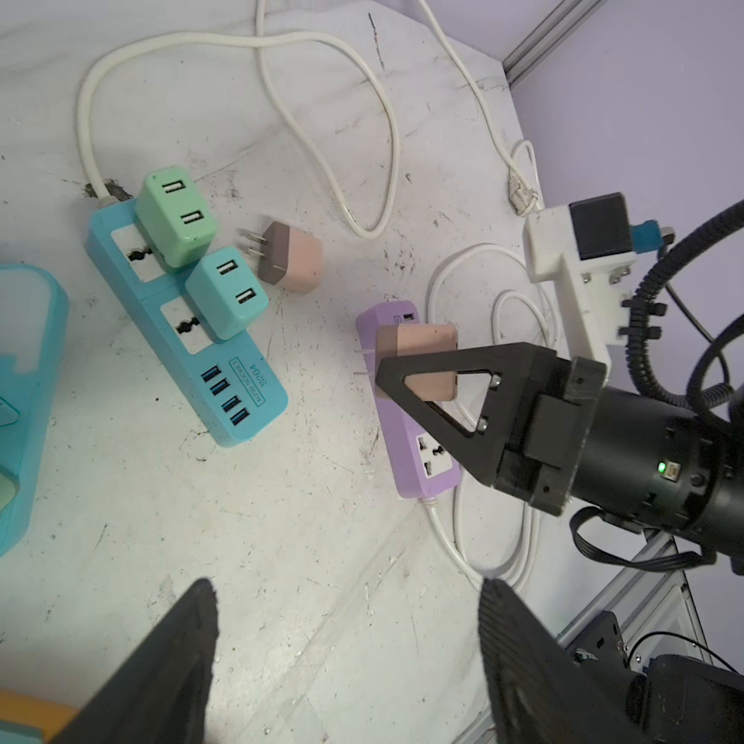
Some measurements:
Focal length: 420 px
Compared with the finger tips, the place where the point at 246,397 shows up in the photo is higher.
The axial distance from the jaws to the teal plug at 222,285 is 0.169 meters.
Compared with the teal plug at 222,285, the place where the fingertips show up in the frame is lower.
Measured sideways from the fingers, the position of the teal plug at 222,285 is 0.072 meters to the left.
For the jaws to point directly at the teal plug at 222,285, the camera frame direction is up.
